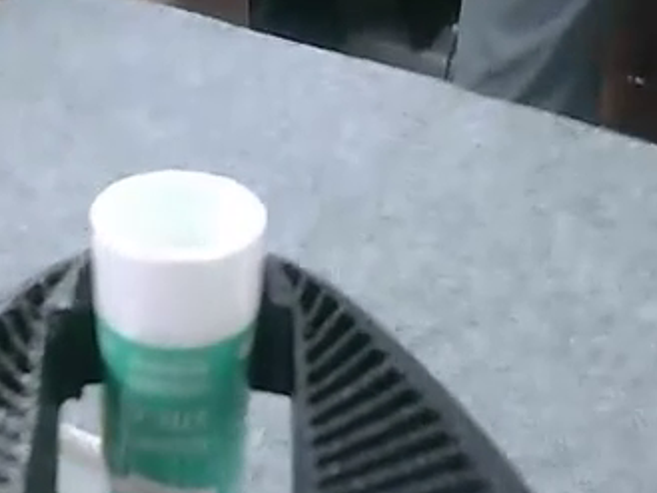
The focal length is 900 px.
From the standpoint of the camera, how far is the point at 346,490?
9.4 centimetres

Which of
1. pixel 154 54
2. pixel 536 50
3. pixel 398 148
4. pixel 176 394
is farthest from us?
pixel 536 50

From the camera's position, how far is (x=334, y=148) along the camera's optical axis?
536 millimetres

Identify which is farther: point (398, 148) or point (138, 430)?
point (398, 148)

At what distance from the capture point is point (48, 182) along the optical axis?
53.4 cm

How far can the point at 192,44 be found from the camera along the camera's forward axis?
635mm

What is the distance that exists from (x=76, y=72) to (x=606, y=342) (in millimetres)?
395

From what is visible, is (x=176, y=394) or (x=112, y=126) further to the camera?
(x=112, y=126)

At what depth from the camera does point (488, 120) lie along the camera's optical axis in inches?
21.44

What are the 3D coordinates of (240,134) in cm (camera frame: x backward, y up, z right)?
(-55.3, 6.9, -5.4)

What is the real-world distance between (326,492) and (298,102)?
493 millimetres

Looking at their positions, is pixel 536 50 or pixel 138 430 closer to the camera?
pixel 138 430

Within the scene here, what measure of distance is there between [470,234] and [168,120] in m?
0.210

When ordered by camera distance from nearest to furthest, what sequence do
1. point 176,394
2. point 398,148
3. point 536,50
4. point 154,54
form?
point 176,394
point 398,148
point 154,54
point 536,50

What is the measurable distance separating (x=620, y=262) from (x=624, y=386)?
0.241 feet

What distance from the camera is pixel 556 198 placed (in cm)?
49.3

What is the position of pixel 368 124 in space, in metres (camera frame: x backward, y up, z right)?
(-0.550, 0.074, 0.024)

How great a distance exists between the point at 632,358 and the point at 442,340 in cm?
7.9

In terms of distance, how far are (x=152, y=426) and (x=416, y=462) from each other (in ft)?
0.138

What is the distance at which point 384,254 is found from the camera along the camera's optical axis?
47.0 centimetres

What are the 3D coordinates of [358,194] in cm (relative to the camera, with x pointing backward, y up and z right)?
(-50.5, 2.9, 1.7)

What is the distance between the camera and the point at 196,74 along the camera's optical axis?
0.606 metres

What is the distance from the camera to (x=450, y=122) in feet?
1.789
